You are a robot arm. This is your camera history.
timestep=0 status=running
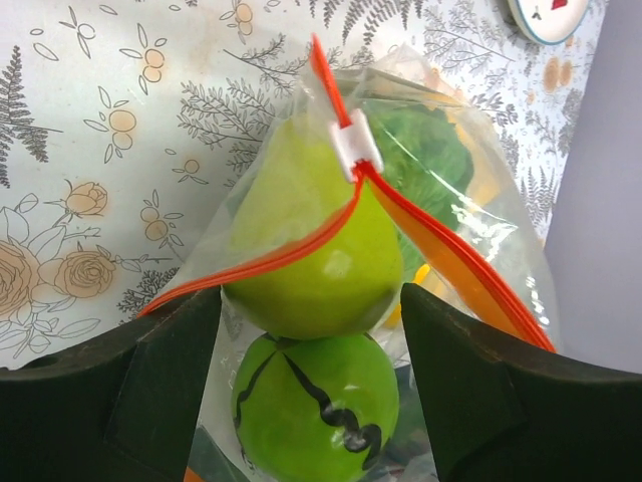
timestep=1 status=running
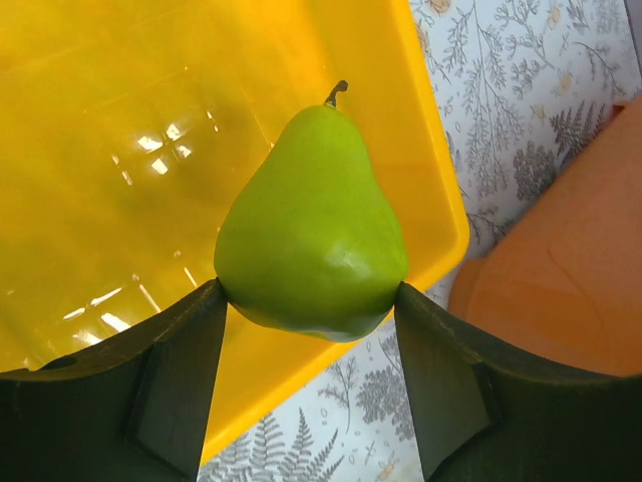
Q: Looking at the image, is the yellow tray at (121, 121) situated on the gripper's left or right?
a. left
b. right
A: a
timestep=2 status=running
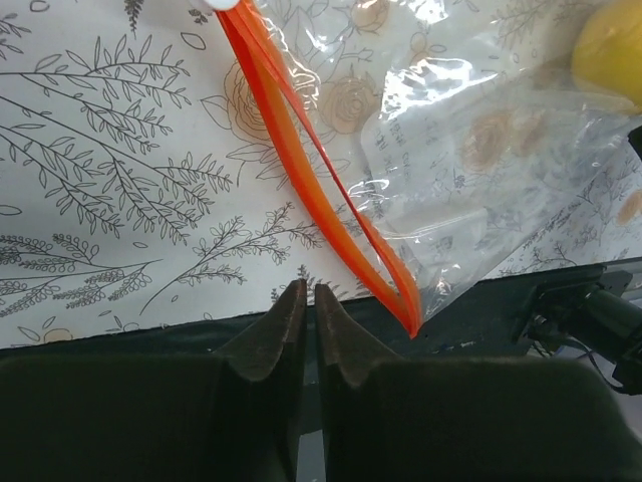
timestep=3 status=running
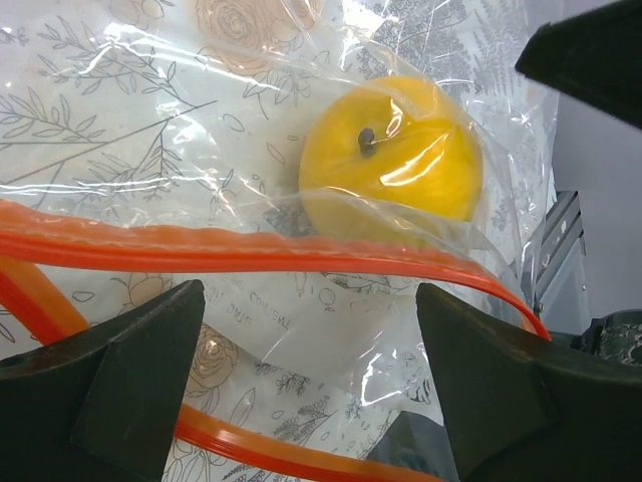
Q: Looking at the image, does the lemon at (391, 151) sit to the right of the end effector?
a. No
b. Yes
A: b
